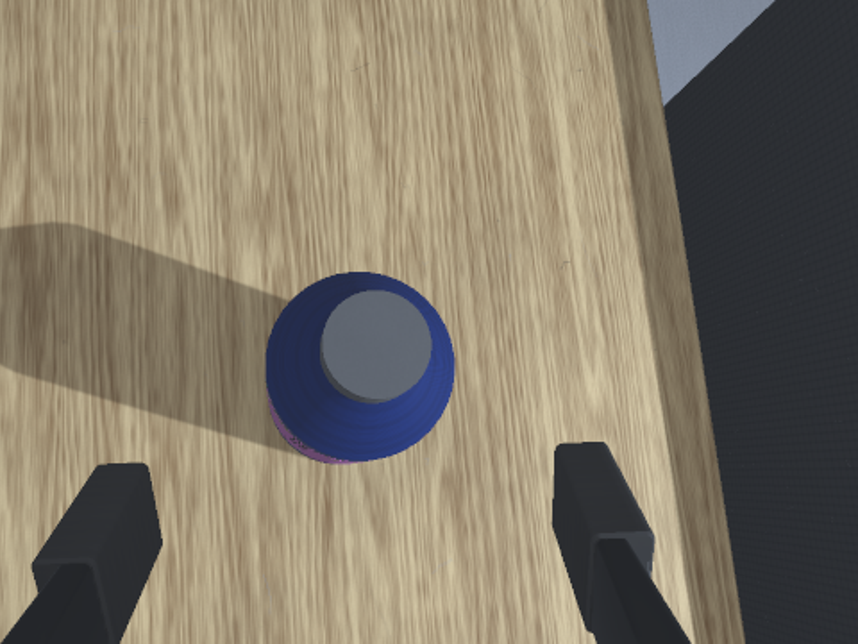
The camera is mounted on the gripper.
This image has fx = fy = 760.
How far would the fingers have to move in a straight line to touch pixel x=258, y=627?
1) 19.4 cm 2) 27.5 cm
1)
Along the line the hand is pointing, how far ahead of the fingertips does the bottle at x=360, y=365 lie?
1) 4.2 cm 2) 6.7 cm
2)
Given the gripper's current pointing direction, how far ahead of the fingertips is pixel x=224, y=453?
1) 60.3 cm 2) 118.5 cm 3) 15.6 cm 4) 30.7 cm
3)
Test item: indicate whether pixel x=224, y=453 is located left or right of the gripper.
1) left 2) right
1)
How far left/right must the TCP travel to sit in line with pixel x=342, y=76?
1.5 cm left
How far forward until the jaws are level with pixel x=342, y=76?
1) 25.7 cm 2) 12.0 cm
1)
